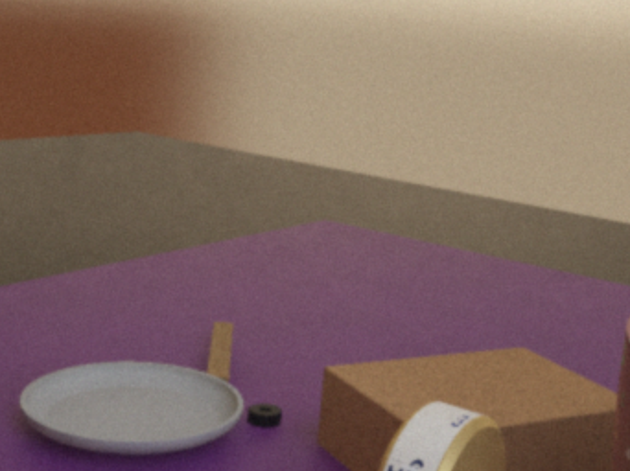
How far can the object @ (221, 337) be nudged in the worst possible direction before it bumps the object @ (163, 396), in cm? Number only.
0.5
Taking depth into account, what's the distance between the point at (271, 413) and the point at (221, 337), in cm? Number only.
14.8
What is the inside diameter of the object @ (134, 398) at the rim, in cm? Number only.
13.4
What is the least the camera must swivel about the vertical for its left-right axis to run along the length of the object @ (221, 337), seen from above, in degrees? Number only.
87
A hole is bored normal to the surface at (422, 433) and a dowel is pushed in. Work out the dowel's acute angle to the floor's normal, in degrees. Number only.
30
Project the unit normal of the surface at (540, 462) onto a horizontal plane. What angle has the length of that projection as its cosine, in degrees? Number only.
0
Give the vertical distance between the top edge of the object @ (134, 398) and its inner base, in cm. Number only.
1.3
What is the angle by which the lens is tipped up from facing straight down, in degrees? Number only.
78
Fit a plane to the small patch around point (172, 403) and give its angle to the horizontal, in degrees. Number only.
0
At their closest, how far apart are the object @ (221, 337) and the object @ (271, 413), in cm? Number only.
4.1
